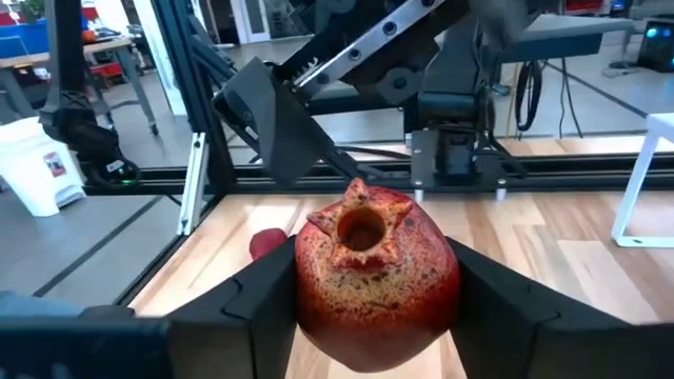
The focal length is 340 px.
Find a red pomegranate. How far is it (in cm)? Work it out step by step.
Location: (375, 267)
Opposite edges: (315, 211), (426, 349)
Size in pixels = √((426 − 315)² + (349 − 211)²) = 177 px
True size ≈ 4.4 cm
Distance = focal length × true size ÷ size in pixels = 340 × 4.4 ÷ 177 = 8.5 cm
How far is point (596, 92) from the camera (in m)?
3.062
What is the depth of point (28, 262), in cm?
185.4
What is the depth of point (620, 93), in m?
2.955
